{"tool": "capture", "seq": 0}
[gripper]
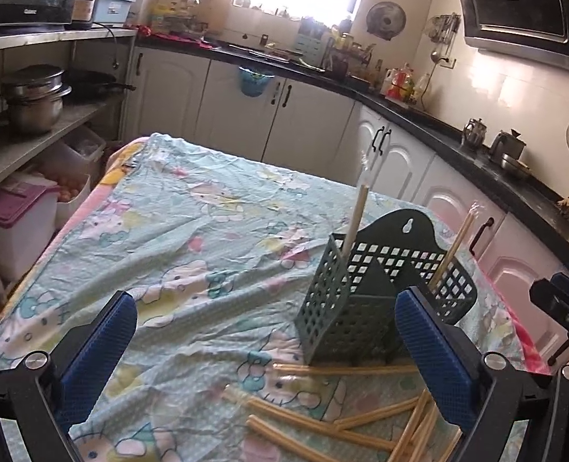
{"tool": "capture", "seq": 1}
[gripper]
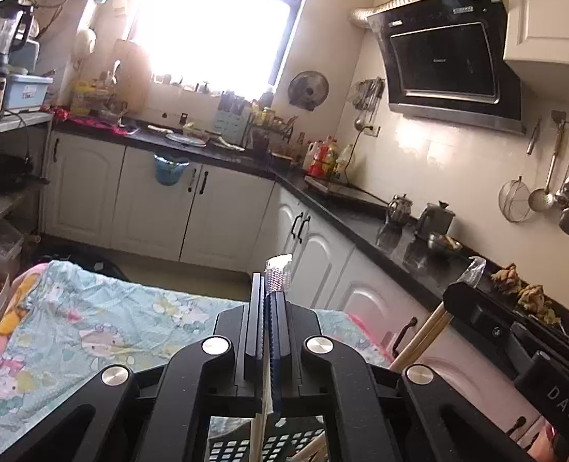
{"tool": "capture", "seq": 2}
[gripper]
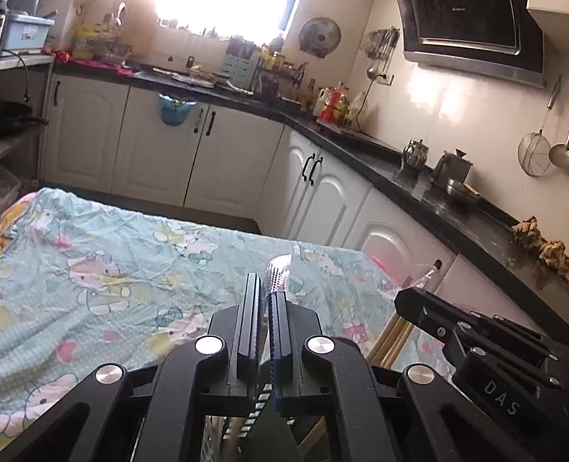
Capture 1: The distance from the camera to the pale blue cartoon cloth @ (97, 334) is 45.0 cm.
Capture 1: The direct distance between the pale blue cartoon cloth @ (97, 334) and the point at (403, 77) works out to 172.0 cm.
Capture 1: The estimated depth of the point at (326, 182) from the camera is 163.9 cm.
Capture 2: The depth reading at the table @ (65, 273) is 36.3 cm.
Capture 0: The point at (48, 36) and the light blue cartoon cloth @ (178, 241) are 76.0 cm apart.
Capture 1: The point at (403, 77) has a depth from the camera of 148.3 cm.
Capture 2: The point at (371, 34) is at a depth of 186.3 cm.
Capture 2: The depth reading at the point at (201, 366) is 7.2 cm.
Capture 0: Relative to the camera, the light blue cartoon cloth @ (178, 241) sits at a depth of 40.1 cm.
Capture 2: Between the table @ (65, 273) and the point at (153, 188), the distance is 130.0 cm.
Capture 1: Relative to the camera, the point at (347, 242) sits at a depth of 107.1 cm.
